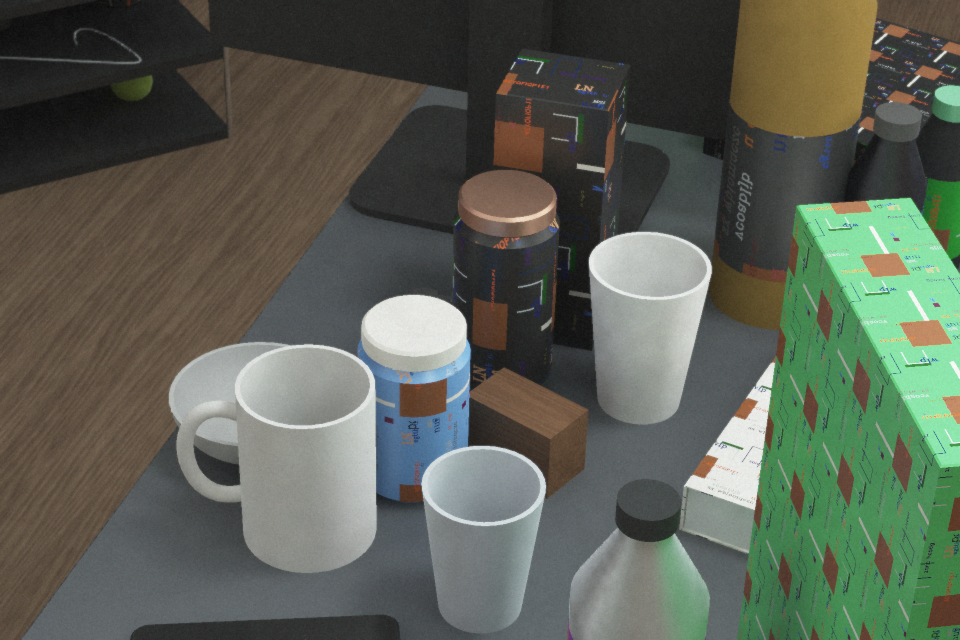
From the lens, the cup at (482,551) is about 1.1 m away.
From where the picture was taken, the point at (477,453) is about 1.1 m away.
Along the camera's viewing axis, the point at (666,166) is 1.5 m out.
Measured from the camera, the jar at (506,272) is 1.2 m away.
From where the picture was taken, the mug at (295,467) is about 1.1 m away.
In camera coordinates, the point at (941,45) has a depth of 1.6 m.
